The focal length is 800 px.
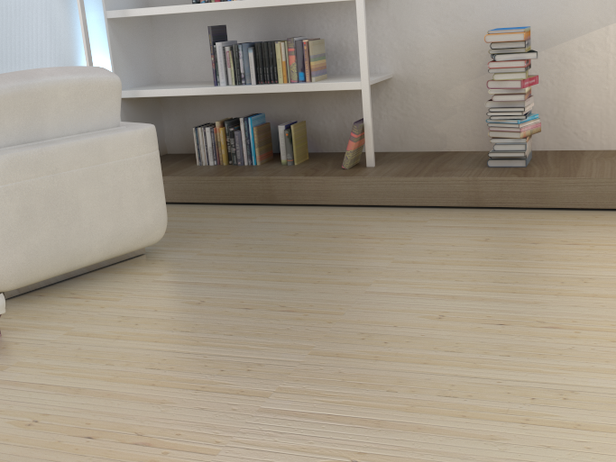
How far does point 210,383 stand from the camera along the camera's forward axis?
7.57 feet

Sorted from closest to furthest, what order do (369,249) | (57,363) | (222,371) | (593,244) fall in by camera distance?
1. (222,371)
2. (57,363)
3. (593,244)
4. (369,249)

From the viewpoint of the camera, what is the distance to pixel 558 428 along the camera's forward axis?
6.20 feet

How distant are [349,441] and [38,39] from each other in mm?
3581

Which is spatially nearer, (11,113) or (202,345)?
(202,345)

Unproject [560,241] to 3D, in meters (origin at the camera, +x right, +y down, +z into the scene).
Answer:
(1.06, 0.05, 3.31)

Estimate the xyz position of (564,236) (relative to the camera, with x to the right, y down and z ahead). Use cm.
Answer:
(110, 2, 337)

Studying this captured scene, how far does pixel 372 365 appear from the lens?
232cm

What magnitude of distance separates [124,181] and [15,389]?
121cm

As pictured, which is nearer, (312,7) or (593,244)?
(593,244)

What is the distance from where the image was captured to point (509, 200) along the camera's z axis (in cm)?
386

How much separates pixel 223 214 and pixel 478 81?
1614 mm

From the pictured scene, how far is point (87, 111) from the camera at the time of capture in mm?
3344

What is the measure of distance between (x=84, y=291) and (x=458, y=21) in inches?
99.5

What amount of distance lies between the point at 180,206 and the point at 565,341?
2.67 m

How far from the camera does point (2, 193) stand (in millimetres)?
3012

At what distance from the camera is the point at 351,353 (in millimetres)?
2413

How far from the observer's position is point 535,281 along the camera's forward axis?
287cm

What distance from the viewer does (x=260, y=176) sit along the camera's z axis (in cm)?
436

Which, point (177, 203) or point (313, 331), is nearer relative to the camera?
point (313, 331)

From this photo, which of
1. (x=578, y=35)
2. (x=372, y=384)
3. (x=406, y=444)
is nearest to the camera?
(x=406, y=444)

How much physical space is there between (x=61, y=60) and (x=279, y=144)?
136 centimetres

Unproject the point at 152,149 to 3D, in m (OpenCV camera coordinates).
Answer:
(-0.67, -0.35, 3.50)
